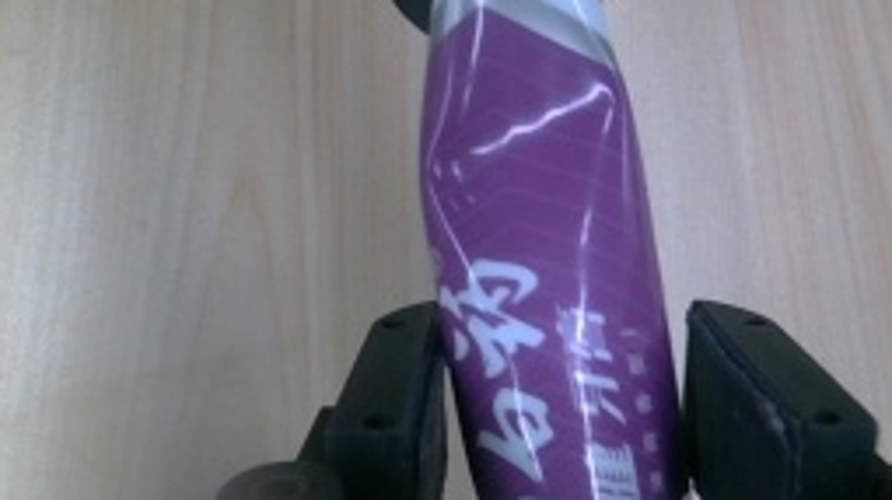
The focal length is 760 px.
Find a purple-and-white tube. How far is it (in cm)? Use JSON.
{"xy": [533, 169], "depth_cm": 7.3}
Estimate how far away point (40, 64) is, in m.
0.169
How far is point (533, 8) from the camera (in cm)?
7.4
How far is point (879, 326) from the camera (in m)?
0.174
